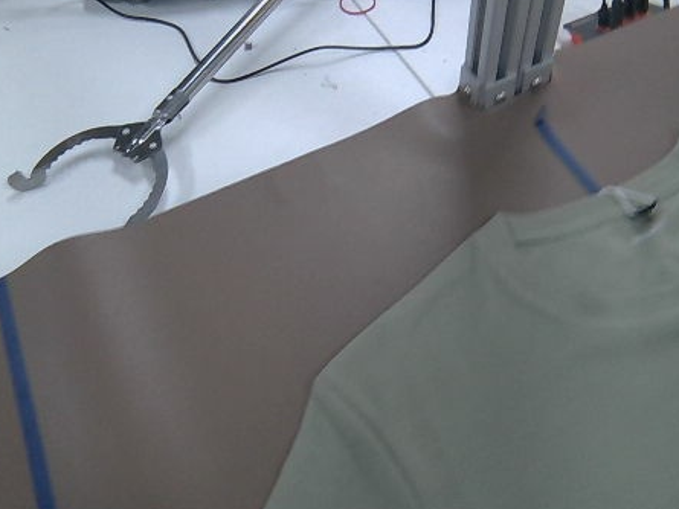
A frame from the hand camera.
1. What's the distance from my viewpoint to pixel 382,32? Reply in plain English.
74.7cm from the camera.
2. Farther one, pixel 508,182 or pixel 45,209? Reply in plain English.
It would be pixel 45,209.
3. Depth ordering question: pixel 324,142 in front of pixel 281,208 relative to the camera? (Y/N)
N
